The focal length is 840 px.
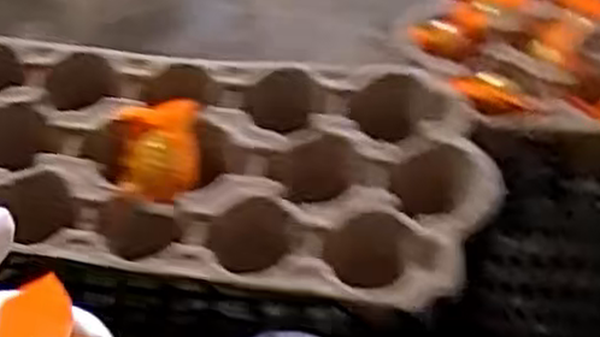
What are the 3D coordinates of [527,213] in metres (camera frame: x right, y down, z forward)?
(0.207, 0.041, 0.795)

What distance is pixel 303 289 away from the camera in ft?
2.054

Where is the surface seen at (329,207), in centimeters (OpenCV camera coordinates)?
(2.2, 3.0, 65.0)

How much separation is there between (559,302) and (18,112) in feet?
1.837

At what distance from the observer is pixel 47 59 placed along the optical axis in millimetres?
759

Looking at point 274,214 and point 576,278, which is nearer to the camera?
point 274,214

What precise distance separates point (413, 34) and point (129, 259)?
1.135ft

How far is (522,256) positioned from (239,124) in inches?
12.64

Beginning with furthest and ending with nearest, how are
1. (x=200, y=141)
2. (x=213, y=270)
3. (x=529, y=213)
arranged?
1. (x=529, y=213)
2. (x=200, y=141)
3. (x=213, y=270)

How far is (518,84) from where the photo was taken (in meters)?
0.753

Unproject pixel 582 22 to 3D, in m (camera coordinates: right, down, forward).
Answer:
(0.263, -0.137, 0.814)

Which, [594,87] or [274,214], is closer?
[274,214]

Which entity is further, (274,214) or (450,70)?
(450,70)

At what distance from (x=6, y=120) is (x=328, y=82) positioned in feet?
0.936

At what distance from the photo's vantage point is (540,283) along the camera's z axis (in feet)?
2.808

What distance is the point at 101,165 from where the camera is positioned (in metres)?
0.705

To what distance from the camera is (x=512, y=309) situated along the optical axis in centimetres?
88.0

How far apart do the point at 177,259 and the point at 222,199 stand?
0.203ft

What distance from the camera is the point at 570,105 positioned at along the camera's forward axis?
29.05 inches

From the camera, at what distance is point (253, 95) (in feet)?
2.424

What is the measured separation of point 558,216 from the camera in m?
0.800

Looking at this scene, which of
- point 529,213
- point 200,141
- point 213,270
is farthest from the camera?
point 529,213

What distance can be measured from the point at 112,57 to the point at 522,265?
440 mm
